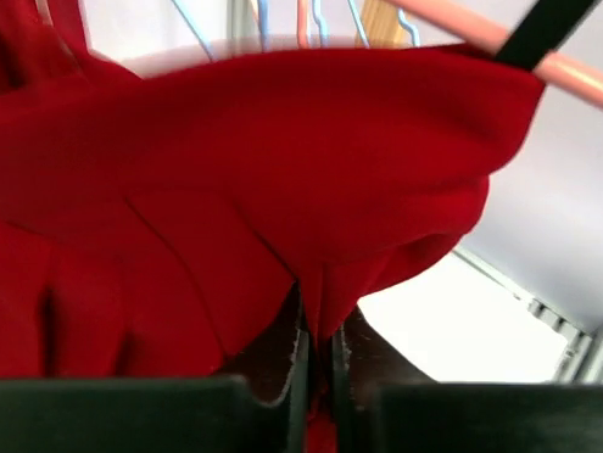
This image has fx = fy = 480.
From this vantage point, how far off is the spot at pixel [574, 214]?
around 57.0 cm
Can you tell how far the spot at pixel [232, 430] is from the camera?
around 3.3 cm
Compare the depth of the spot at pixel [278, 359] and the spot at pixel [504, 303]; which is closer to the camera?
the spot at pixel [278, 359]
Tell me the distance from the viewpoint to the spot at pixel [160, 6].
around 70.6 cm
